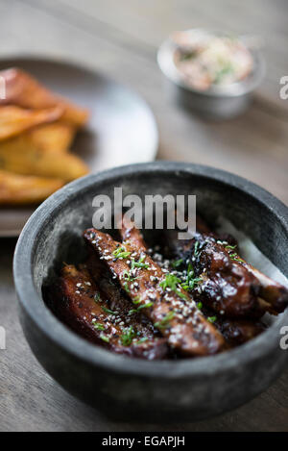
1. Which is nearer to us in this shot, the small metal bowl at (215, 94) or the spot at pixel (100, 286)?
The spot at pixel (100, 286)
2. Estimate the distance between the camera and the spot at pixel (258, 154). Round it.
Approx. 21 inches
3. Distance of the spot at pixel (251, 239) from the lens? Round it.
Approx. 16 inches
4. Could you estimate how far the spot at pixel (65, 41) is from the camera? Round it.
Approx. 26 inches
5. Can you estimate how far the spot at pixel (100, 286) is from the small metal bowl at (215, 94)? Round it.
Approx. 9 inches
